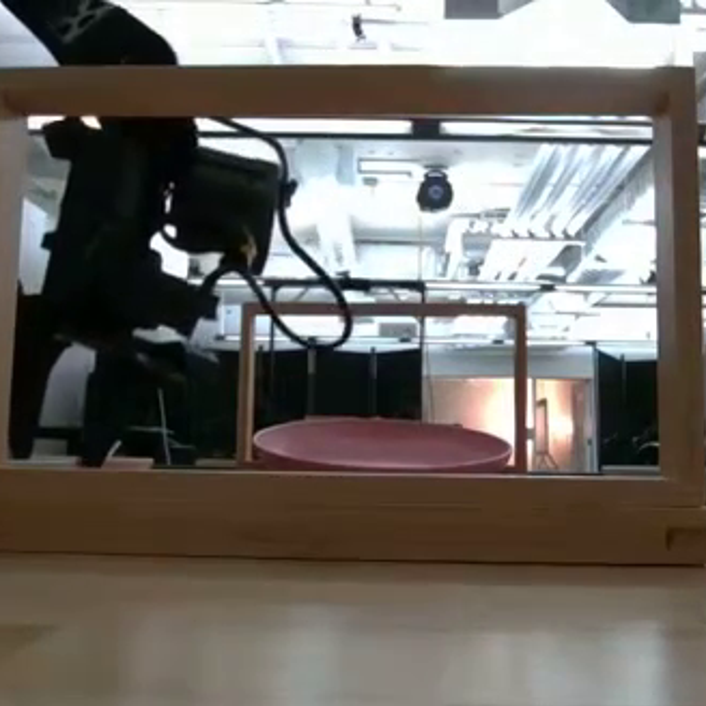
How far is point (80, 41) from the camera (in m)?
0.431
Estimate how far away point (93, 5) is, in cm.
44.3
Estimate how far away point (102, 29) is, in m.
0.436
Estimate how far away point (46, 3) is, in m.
0.439
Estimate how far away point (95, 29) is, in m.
0.435
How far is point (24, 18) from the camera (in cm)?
44.9
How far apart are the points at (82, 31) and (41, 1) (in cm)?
3.5
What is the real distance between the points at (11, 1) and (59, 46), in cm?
4.7
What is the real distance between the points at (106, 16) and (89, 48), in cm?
2.5
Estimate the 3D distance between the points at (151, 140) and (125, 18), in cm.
7.5
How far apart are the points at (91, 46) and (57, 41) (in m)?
0.021
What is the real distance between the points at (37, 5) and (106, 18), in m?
0.044
